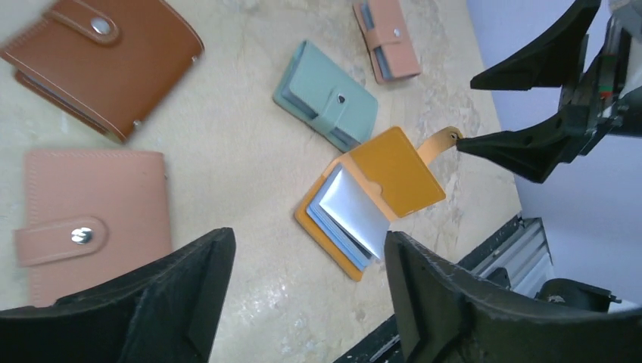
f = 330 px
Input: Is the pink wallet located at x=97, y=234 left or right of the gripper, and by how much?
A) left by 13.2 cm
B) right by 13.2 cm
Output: A) left by 13.2 cm
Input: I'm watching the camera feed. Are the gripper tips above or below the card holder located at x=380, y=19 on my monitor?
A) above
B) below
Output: B) below
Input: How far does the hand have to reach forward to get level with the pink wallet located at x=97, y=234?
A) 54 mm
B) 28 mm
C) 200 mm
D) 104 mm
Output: B) 28 mm
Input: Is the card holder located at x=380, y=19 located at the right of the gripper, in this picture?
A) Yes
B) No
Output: A) Yes
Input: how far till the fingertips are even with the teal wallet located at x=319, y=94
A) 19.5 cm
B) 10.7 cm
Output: A) 19.5 cm
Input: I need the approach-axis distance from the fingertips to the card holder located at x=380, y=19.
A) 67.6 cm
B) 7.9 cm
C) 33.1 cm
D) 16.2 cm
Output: C) 33.1 cm
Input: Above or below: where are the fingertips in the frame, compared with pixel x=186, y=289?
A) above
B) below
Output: A) above
